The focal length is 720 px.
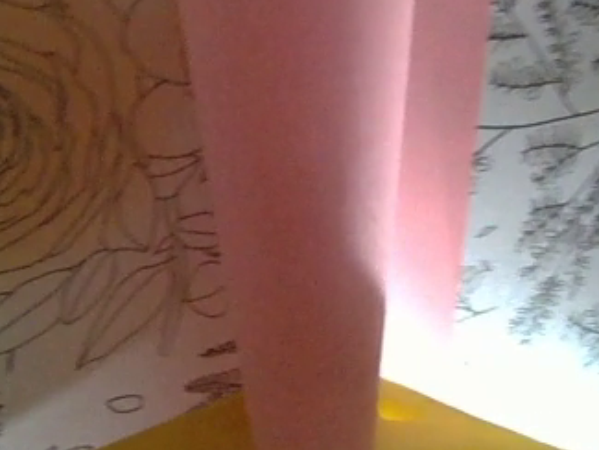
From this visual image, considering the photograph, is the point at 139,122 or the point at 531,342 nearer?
the point at 139,122

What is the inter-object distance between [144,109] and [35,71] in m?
0.01

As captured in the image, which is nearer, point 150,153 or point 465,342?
point 150,153

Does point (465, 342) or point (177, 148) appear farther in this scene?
point (465, 342)

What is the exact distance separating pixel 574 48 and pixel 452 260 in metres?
0.05

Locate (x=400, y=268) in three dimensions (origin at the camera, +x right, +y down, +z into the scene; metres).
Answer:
(0.018, 0.008, 0.131)

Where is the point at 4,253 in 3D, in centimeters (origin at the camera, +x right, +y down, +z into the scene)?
(-3.7, 0.3, 9.0)

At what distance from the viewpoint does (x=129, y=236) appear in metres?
0.10

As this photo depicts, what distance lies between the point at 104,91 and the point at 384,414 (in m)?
0.05

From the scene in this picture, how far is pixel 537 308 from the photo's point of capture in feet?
0.54

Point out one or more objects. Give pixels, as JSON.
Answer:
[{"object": "folded sheet", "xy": [303, 168]}]

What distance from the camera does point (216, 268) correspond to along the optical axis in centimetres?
10.9

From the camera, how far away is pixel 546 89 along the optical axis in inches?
5.51

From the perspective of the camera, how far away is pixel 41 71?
0.08 meters

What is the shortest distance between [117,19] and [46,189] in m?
0.02

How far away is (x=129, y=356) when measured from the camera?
0.348 feet

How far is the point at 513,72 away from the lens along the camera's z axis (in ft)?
0.43

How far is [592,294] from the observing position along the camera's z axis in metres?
0.18
